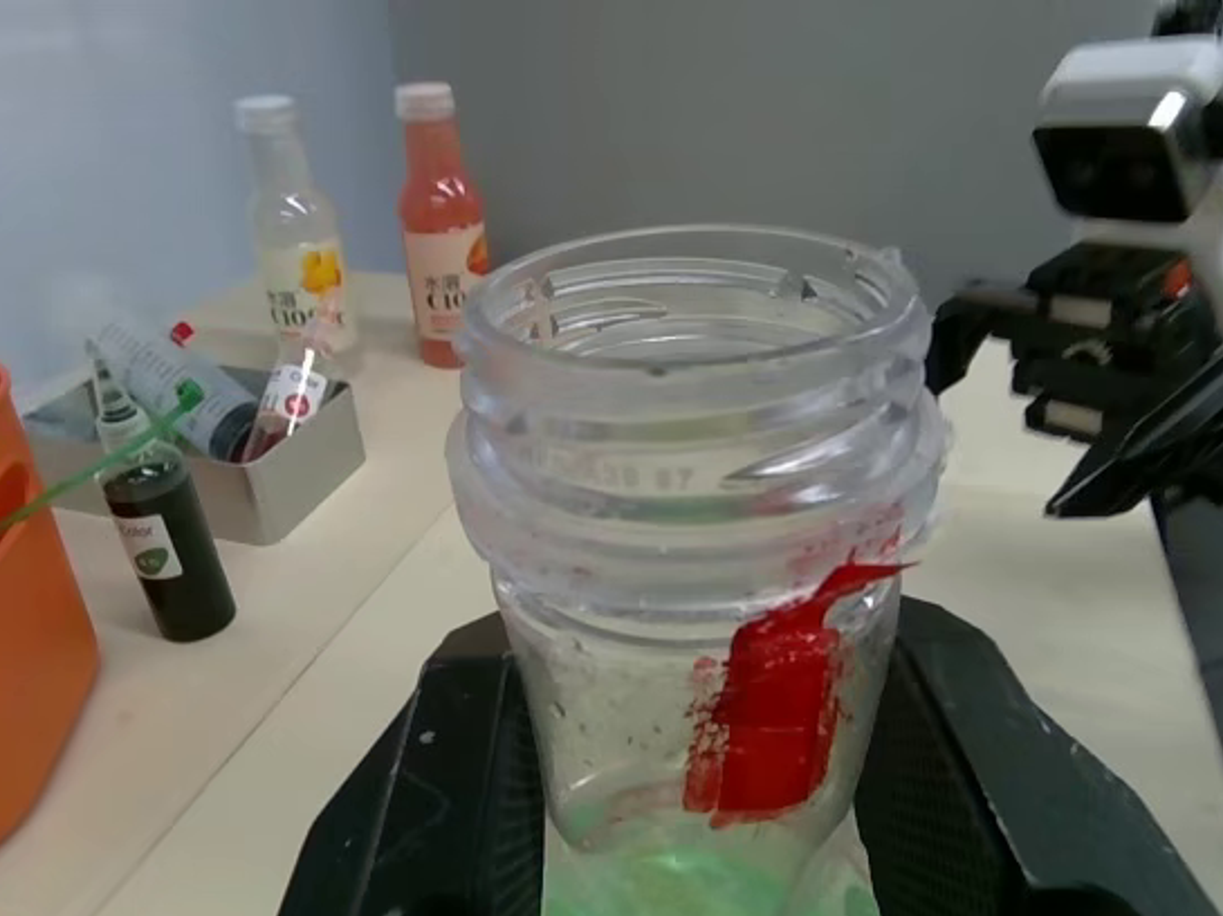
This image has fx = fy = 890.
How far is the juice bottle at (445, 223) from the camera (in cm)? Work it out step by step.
Physical span ≈ 5.7 cm
Endpoints: (404, 229), (482, 219)
Span in pixels = √((482 - 404)² + (229 - 219)²) = 79 px
Distance = focal length · physical span / span in pixels = 890 · 5.7 / 79 = 64.2 cm
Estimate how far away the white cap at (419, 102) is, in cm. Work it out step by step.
Physical span ≈ 3.8 cm
Endpoints: (396, 102), (452, 102)
Span in pixels = 452 - 396 = 56 px
Distance = focal length · physical span / span in pixels = 890 · 3.8 / 56 = 60.4 cm
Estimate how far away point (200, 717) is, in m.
0.40
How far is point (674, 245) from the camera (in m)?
0.08
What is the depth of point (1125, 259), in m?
0.26
